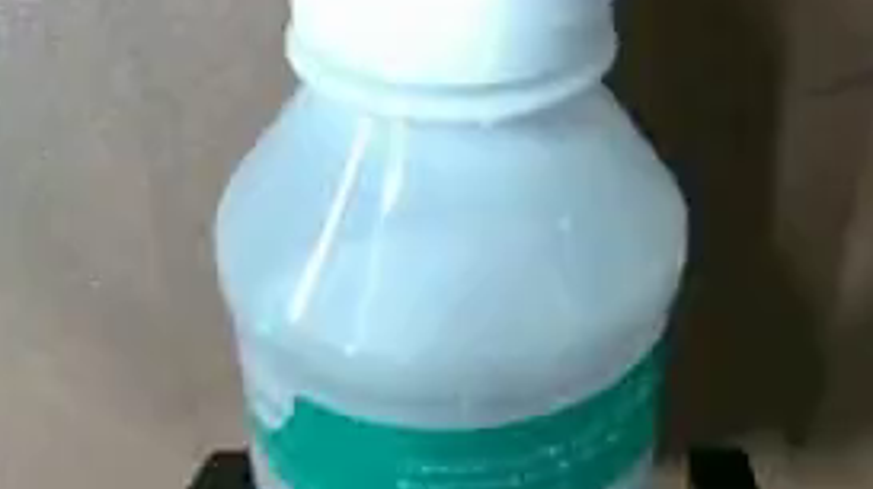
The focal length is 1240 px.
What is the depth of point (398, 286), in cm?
10.4
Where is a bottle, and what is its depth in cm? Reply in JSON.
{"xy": [455, 231], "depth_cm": 10.4}
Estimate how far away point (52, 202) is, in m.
0.155
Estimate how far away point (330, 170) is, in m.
0.106
